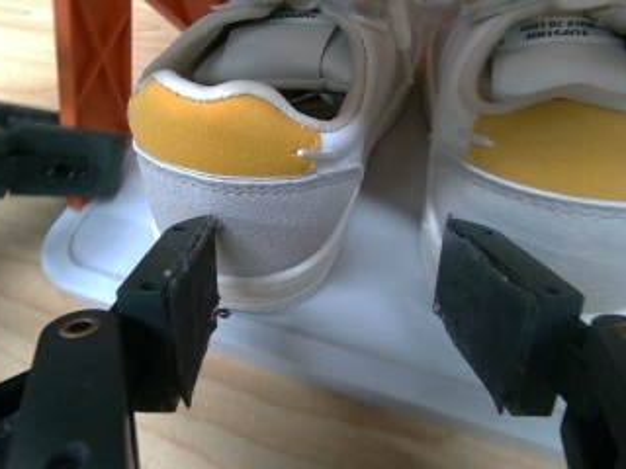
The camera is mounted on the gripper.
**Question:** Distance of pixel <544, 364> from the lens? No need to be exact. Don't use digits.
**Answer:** Seventy-three millimetres.

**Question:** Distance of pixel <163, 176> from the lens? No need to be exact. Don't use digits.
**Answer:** One hundred twelve millimetres.

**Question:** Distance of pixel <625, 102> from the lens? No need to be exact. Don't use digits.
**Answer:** Ninety-nine millimetres.

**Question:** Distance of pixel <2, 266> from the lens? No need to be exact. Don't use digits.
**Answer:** One hundred fifty-five millimetres.

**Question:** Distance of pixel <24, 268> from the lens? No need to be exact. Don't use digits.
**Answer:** One hundred fifty-five millimetres.

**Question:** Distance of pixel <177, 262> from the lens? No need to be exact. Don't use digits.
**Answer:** Seventy-five millimetres.

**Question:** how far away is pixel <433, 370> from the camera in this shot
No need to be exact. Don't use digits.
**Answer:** One hundred twenty-one millimetres.

